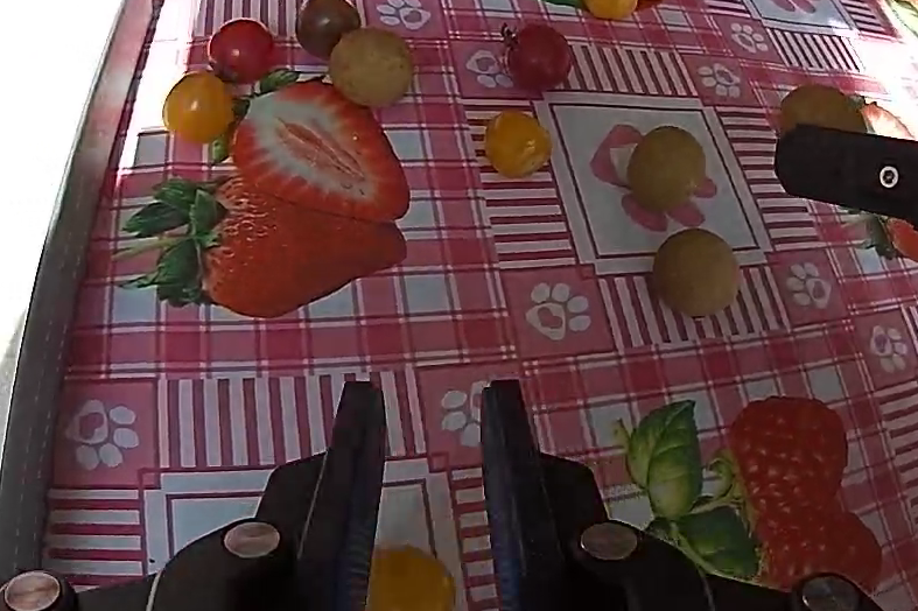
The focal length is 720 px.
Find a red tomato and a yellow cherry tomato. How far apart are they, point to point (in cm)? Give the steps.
Red tomato: pixel (240, 49), depth ~ 21.6 cm
Yellow cherry tomato: pixel (195, 112), depth ~ 20.0 cm
Offset in the image plane ~ 2.4 cm
Depth offset = 21.6 - 20.0 = 1.6 cm
Total distance = sqrt(offset in the image plane**2 + depth offset**2) = sqrt(2.4**2 + 1.6**2) = 2.9 cm
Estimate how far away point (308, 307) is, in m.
0.192
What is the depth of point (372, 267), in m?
0.202
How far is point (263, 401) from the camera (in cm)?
17.5
